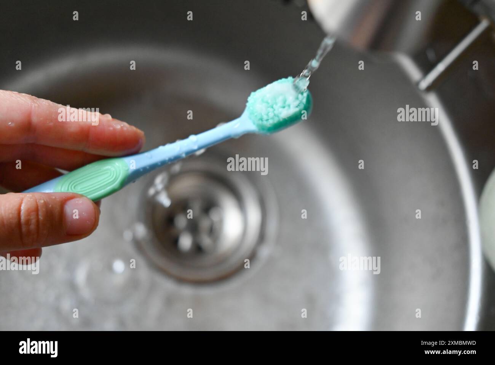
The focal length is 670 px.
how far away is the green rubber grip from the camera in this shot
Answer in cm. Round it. about 28 centimetres
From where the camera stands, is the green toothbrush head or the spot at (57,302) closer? the green toothbrush head
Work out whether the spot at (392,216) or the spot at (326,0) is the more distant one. the spot at (392,216)
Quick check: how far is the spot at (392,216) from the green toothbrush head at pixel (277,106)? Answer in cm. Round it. about 11 centimetres
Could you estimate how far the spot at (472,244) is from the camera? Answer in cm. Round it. about 33 centimetres
